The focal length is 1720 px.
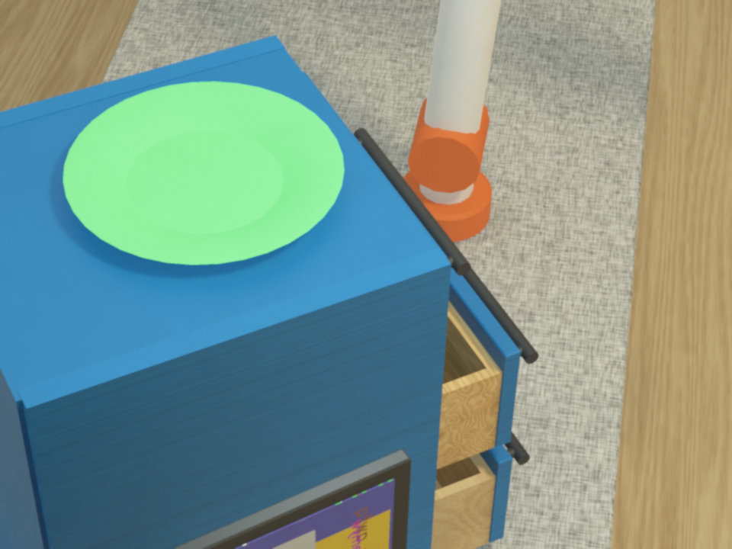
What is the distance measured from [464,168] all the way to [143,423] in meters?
0.594

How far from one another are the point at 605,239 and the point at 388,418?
54.1 centimetres

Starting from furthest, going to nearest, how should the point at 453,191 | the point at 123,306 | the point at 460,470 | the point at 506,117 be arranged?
1. the point at 506,117
2. the point at 453,191
3. the point at 460,470
4. the point at 123,306

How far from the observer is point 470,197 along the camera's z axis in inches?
62.46

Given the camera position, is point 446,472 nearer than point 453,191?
Yes

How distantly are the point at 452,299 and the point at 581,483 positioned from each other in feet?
0.811

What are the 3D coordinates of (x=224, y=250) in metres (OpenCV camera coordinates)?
(-0.085, -0.014, 1.033)

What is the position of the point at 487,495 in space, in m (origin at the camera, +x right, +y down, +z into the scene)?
(0.091, 0.165, 1.282)

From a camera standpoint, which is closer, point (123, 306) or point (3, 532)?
point (123, 306)

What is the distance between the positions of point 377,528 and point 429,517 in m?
0.399

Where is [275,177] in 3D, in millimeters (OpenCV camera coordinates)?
(-58, -62, 1095)

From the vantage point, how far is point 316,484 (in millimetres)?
1128

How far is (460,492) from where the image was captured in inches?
49.69

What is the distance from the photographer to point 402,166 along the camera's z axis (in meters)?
1.670

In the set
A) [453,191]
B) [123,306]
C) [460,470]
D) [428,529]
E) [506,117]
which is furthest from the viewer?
[506,117]

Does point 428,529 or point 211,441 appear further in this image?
point 428,529

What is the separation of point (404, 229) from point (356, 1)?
0.842m

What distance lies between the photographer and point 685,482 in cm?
243.2

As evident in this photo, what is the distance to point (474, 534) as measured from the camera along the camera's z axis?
130.9cm

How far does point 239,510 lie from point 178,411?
0.120m

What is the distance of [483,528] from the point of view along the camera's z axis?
131.0 cm

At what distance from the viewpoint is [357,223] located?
1.071m

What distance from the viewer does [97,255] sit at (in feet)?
3.433
